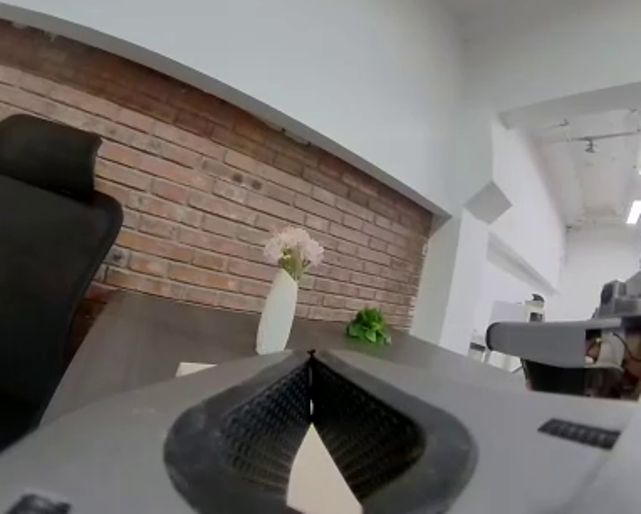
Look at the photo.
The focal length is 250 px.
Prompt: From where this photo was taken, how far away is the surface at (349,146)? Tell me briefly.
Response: Close to 90 cm.

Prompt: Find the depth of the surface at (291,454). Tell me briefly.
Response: Its depth is about 10 cm.

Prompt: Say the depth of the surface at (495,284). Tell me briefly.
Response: About 218 cm from the camera.

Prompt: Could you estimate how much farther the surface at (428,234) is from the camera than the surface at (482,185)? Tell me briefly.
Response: Approximately 25 cm.

